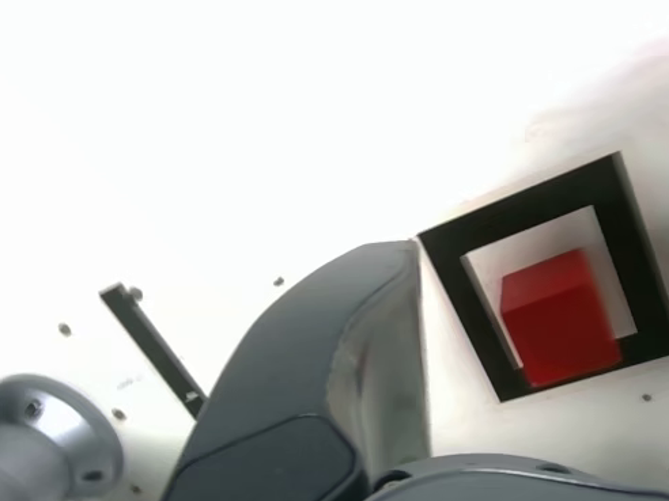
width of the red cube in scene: 0.04 meters.
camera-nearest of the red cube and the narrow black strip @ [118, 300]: The red cube.
